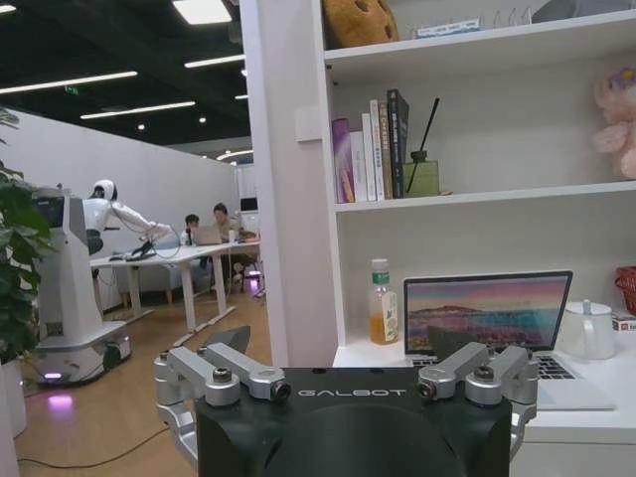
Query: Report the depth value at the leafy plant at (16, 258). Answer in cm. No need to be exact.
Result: Approx. 170 cm.
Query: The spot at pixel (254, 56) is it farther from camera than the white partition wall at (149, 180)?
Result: Nope.
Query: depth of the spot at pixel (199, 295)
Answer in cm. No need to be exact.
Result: Approx. 526 cm.
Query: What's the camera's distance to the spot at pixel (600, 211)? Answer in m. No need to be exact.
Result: Approx. 1.05 m.
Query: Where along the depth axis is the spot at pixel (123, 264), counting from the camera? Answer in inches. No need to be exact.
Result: Approx. 135 in.
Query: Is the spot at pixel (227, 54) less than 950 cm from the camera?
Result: Yep.
